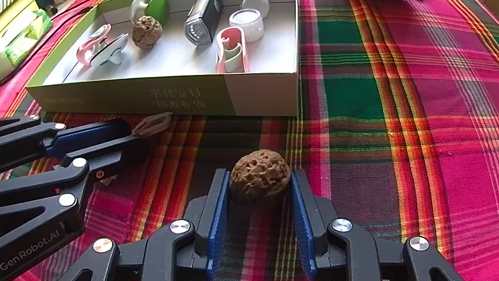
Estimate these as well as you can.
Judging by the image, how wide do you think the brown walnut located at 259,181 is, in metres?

0.028 m

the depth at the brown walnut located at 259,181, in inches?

4.2 in

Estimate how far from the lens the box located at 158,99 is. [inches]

6.1 in

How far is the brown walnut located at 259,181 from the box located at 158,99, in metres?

0.088 m

